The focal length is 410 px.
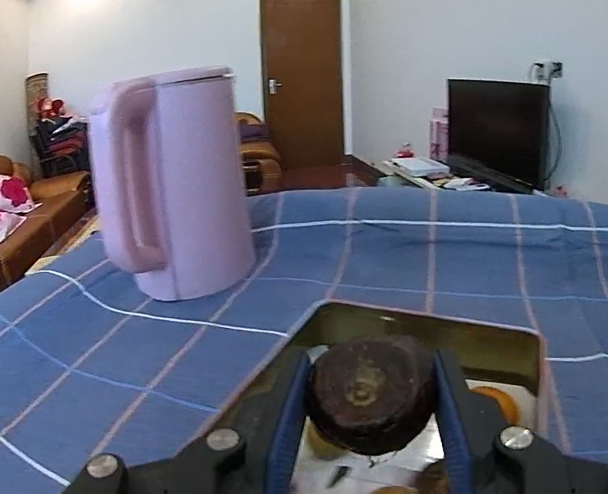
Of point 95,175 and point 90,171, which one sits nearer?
point 95,175

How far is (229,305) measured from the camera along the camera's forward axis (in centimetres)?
36.8

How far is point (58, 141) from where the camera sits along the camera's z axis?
3.290m

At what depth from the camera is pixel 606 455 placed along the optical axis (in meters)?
0.160

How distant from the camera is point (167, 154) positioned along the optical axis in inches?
13.30

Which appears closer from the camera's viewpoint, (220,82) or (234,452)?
(234,452)

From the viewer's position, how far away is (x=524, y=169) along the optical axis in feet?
4.963

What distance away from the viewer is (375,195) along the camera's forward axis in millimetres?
451

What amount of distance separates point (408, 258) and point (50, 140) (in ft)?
13.045

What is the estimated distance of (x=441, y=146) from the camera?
225.2 cm

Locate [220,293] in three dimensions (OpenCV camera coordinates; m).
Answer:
(-0.082, 0.045, 0.394)

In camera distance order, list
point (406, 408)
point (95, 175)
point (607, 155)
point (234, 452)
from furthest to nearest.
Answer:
point (607, 155) > point (95, 175) > point (406, 408) > point (234, 452)

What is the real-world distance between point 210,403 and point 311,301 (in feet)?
0.467

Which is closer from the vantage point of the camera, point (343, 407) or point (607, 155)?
point (343, 407)

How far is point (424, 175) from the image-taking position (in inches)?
81.40

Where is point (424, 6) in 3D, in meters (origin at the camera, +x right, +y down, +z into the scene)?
(0.756, -1.660, 2.366)

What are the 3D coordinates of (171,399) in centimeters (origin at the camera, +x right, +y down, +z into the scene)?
(-9.1, 9.9, 25.1)

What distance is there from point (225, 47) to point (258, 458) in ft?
14.282

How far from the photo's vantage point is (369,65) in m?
3.560

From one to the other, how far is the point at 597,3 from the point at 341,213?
1.482 meters

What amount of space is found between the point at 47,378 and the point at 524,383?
351 millimetres

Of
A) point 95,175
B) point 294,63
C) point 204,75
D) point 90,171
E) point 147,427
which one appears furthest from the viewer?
point 294,63

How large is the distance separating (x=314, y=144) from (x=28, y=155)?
3077 mm
